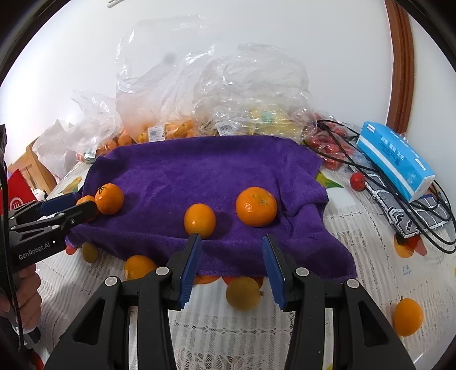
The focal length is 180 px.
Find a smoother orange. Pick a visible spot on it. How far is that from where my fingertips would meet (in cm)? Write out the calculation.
Where the fingertips would meet: pixel (232, 242), depth ~ 12.9 cm
Smoother orange: pixel (255, 204), depth ~ 16.5 cm
Ahead = object depth - fingertip depth = 16.5 - 12.9 = 3.6 cm
Right of the fingertips ~ 2.2 cm
Down from the fingertips ~ -2.6 cm
Distance = sqrt(ahead**2 + right**2 + down**2) = sqrt(3.6**2 + 2.2**2 + (-2.6)**2) = 5.0 cm
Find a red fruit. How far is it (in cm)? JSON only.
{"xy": [356, 179], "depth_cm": 21.1}
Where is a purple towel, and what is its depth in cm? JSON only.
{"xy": [162, 178], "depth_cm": 26.2}
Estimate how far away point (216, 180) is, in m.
0.25
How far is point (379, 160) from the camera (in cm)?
21.5
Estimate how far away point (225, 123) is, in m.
0.29
